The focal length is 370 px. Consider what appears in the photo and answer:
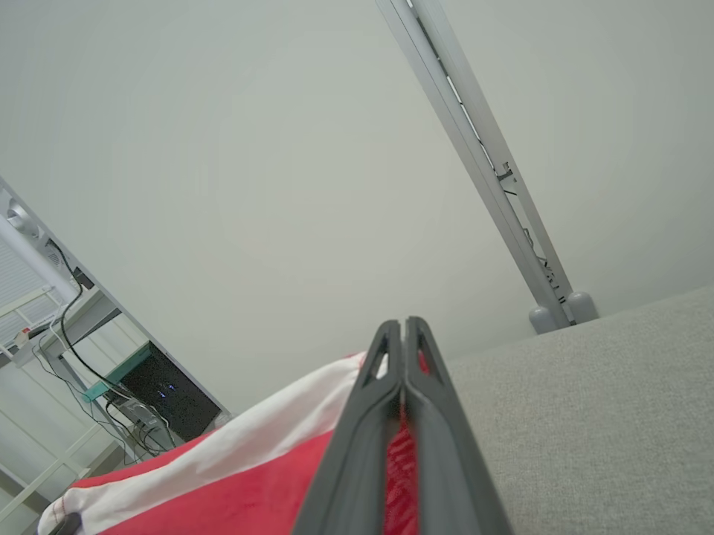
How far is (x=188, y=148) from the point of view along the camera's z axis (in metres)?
0.761

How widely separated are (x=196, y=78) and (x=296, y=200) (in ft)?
0.855

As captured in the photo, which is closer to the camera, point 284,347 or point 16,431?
point 284,347

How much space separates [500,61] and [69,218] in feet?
3.331

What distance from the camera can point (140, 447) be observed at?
65.42 inches

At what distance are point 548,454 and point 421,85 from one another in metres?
0.516

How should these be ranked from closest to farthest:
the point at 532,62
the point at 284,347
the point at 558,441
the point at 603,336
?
the point at 558,441 → the point at 603,336 → the point at 532,62 → the point at 284,347

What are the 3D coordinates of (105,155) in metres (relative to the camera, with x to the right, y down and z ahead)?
(-0.525, -0.233, 0.838)

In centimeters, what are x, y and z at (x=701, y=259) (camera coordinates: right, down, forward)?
(52.4, -1.5, 49.6)

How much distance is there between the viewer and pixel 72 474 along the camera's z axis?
1.986m

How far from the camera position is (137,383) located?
158.3 centimetres

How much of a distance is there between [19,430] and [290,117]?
235.6 cm

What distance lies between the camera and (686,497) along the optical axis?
0.544 feet

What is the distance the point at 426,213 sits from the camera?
63.9cm

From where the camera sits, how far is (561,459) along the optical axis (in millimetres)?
229

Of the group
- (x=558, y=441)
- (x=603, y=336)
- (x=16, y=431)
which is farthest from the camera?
(x=16, y=431)

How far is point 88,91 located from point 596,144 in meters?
0.913

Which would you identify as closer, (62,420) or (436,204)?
(436,204)

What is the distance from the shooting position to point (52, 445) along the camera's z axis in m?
2.013

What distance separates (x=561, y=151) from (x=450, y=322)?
36.0cm

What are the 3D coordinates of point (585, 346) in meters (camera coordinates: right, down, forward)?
(0.216, 0.074, 0.319)

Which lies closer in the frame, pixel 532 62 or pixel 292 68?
pixel 532 62

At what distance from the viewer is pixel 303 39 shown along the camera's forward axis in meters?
0.594
